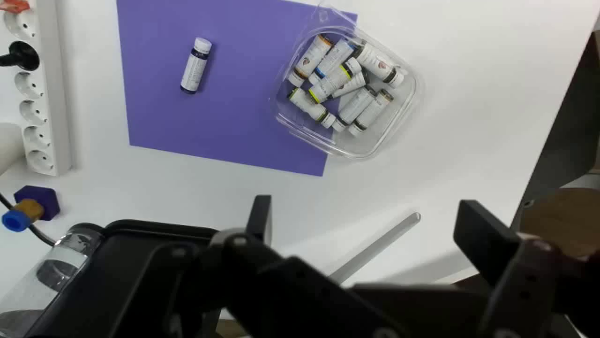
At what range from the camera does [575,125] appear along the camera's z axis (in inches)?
30.74

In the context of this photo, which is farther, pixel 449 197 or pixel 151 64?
pixel 449 197

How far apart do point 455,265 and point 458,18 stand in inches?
18.56

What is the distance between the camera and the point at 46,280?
2.005ft

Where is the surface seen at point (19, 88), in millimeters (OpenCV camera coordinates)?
(-407, -119, 497)

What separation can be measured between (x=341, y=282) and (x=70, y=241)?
20.89 inches

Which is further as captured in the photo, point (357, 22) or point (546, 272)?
point (357, 22)

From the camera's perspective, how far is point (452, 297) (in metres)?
0.094

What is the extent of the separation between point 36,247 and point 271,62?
0.624 meters

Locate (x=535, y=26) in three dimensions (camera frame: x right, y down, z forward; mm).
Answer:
(320, -198, 472)

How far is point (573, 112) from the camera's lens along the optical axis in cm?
76.5

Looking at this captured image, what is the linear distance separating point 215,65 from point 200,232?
324mm

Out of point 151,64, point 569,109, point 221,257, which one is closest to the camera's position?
point 221,257

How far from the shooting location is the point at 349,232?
663 millimetres

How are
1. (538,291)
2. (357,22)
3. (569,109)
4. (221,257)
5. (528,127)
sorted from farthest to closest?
(569,109) → (528,127) → (357,22) → (221,257) → (538,291)

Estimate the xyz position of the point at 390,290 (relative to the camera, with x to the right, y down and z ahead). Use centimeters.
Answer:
(2.5, 3.4, 9.7)

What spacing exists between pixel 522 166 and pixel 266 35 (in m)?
0.473

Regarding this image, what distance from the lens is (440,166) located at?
585mm

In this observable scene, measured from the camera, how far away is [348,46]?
1.514 ft

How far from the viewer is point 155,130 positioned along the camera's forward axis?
56.3 cm

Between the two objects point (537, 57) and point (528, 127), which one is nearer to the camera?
point (537, 57)

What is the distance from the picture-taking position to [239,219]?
0.654m

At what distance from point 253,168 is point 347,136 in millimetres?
170
